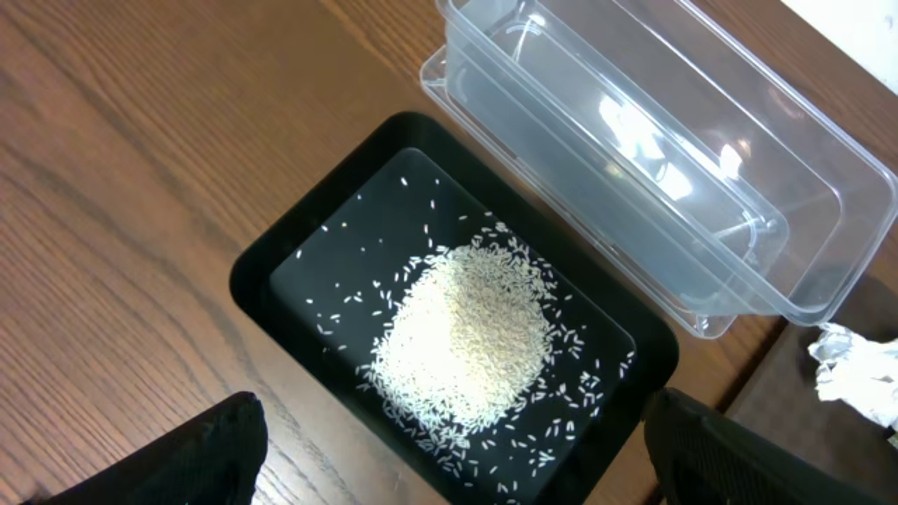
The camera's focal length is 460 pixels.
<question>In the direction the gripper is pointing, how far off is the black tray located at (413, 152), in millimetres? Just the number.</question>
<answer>294</answer>
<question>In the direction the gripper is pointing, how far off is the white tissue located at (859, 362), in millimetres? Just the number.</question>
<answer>204</answer>
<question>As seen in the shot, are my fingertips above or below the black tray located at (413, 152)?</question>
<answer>below</answer>
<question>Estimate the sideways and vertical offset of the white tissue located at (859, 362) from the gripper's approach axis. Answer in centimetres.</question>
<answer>right 31.2 / down 15.5</answer>
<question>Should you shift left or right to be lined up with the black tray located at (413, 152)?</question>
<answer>left</answer>
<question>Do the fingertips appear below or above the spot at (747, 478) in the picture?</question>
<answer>above</answer>
